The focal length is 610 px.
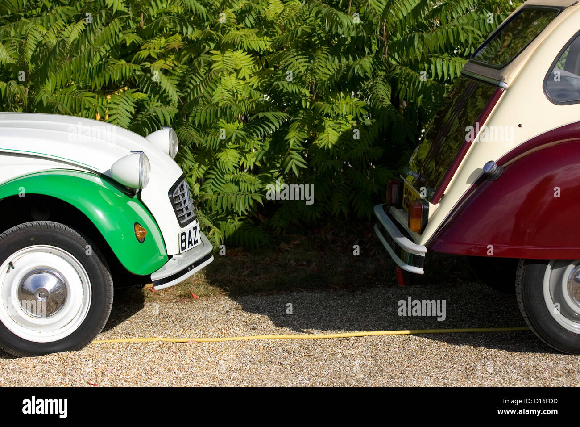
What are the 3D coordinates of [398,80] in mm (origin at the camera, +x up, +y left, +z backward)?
(1334, -1092, -6133)

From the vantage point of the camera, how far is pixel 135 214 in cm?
432

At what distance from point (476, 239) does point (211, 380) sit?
1.94 meters

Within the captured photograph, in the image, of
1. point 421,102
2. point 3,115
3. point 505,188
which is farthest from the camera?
point 421,102

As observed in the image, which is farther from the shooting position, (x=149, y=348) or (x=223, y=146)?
(x=223, y=146)

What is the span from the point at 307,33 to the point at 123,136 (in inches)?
98.6

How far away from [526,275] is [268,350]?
72.9 inches

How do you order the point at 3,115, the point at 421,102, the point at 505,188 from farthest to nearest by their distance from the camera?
the point at 421,102
the point at 3,115
the point at 505,188

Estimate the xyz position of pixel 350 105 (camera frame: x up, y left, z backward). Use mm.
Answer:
(1091, -614, -6148)

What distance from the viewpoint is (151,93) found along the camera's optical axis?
6082 mm

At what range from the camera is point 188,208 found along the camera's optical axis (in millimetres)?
4797

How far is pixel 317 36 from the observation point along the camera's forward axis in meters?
6.38

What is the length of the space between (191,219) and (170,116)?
1.52 m

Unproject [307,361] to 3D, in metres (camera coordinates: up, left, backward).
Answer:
(-1.02, -0.12, -4.22)

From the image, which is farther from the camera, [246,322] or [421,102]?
[421,102]

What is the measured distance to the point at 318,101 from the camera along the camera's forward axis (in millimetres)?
6242

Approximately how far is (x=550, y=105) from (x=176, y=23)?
3.76 m

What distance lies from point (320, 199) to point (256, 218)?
2.66 ft

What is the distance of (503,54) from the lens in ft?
14.7

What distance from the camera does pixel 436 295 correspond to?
5.30 metres

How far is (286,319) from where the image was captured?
500 centimetres

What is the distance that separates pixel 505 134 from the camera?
156 inches
